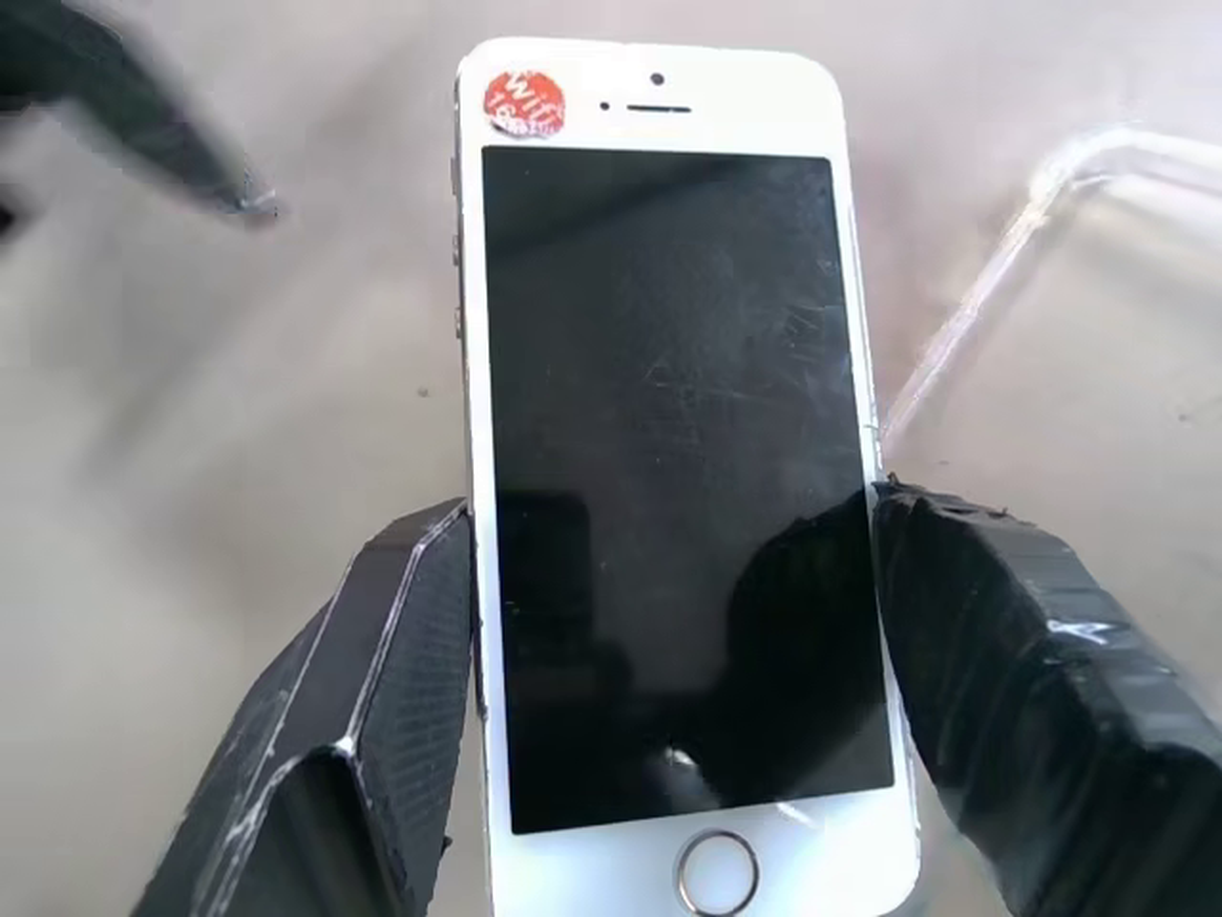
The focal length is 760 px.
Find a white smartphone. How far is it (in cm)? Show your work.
Location: (697, 753)
Endpoints: (473, 488), (879, 467)
Size in the image = sqrt((879 - 473)^2 + (488 - 467)^2) = 407 px
Actual size: about 5.3 cm
Distance = focal length * actual size / size in the image = 760 * 5.3 / 407 = 9.9 cm
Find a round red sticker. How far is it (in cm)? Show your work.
Location: (524, 100)
Endpoints: (485, 104), (564, 104)
Size in the image = 564 - 485 = 79 px
Actual size: about 1.1 cm
Distance = focal length * actual size / size in the image = 760 * 1.1 / 79 = 10.6 cm
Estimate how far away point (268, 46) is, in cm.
17.8
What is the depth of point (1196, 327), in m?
0.109
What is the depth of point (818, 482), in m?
0.099
